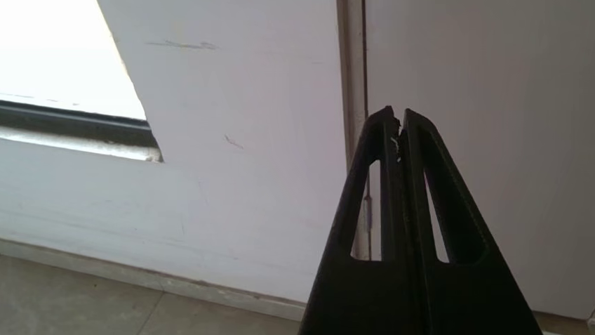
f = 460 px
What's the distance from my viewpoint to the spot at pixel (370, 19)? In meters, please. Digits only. 0.65
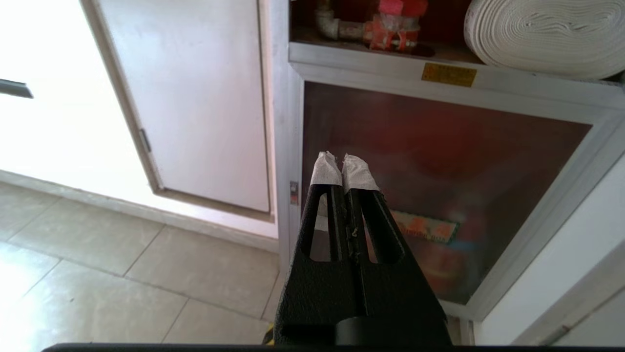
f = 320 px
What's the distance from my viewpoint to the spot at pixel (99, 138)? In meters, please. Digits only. 1.22
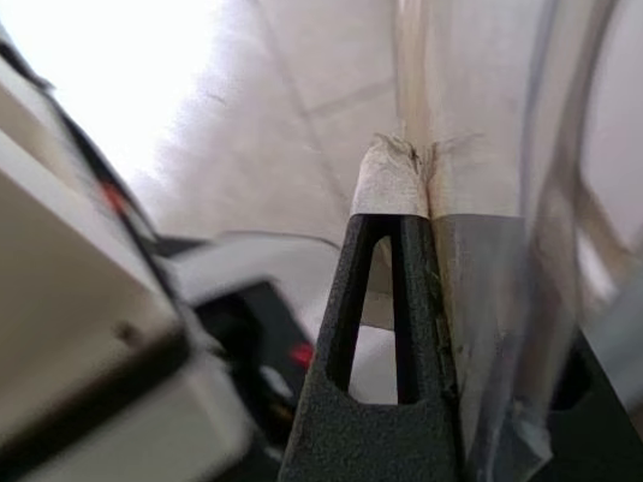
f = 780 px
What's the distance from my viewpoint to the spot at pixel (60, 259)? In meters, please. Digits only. 0.34
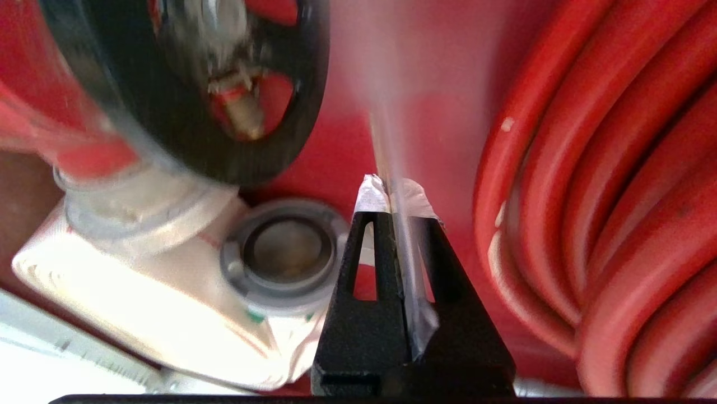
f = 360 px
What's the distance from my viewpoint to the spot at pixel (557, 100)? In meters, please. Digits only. 0.14
